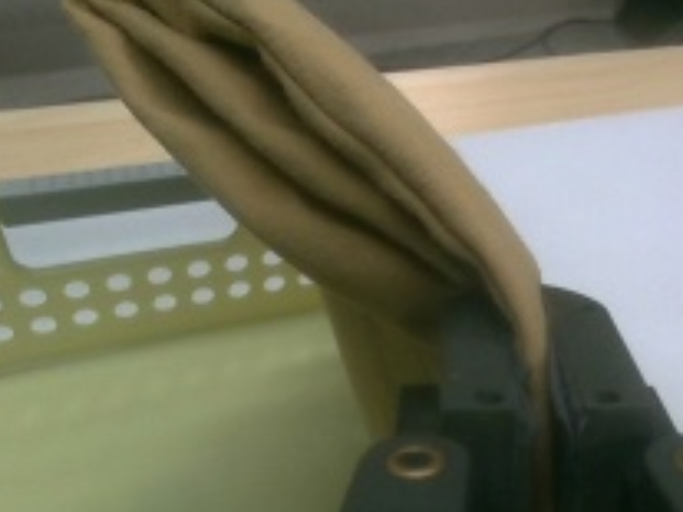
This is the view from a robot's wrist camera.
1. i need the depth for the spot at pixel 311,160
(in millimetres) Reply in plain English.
It's roughly 106 mm from the lens.
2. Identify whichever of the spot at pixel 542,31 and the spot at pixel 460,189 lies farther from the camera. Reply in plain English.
The spot at pixel 542,31 lies farther out.
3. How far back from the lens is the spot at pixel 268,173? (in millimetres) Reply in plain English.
114 mm, roughly.
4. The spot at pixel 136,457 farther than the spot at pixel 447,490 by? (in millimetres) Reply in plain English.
That's about 213 mm.
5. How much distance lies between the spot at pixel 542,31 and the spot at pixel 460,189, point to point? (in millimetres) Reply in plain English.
I get 1855 mm.
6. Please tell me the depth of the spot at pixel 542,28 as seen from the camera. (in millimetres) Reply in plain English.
That's 1814 mm.
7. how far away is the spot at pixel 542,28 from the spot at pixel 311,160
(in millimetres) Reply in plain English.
About 1874 mm apart.
